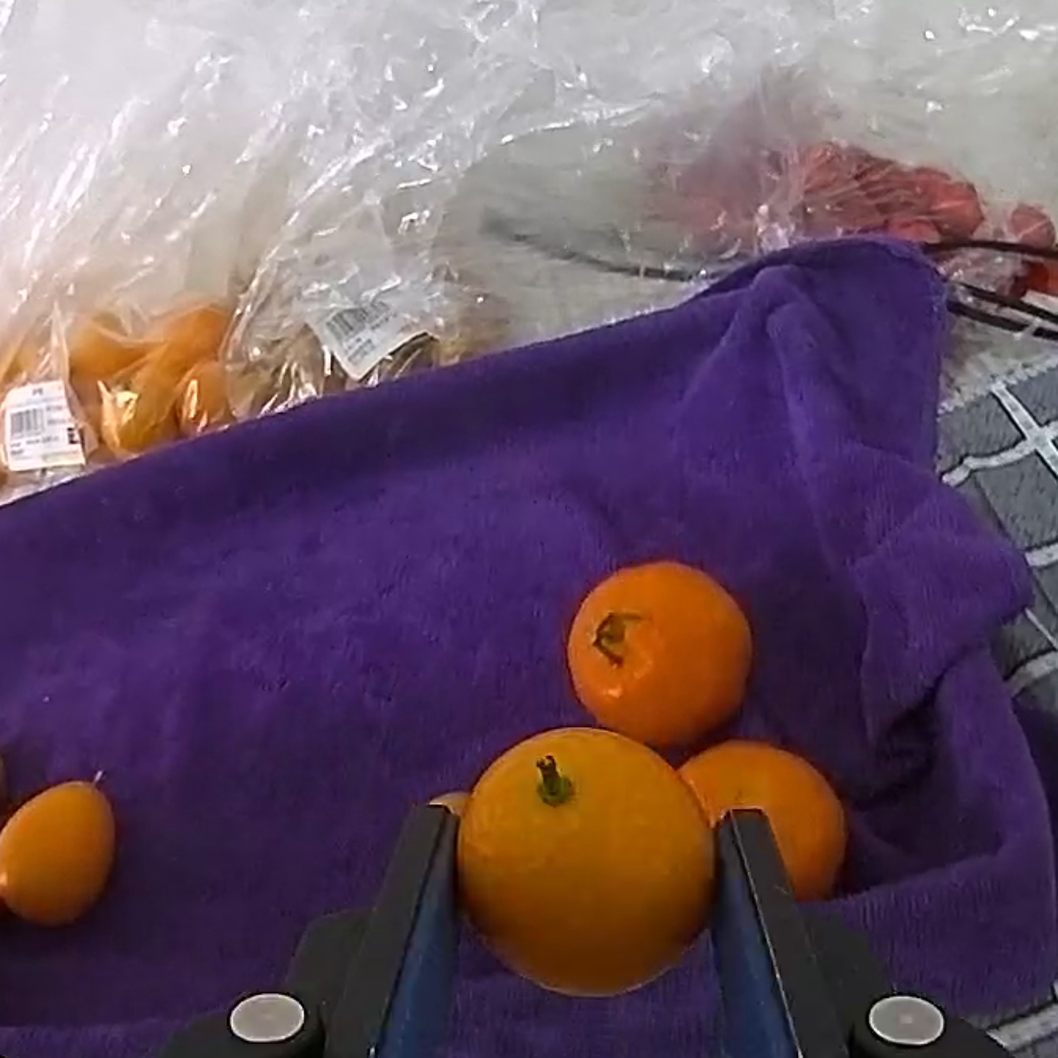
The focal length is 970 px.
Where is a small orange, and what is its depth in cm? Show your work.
Pixel: (739, 772)
Edge pixels: (709, 748), (841, 863)
Size in the image = √((841 − 709)² + (863 − 748)²) = 175 px
True size ≈ 3.6 cm
Depth = focal length × true size / size in the image = 970 × 3.6 / 175 = 20.0 cm
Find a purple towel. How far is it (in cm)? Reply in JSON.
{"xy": [284, 630], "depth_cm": 28.4}
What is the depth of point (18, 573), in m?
0.31
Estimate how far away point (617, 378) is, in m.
0.30
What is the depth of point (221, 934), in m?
0.22
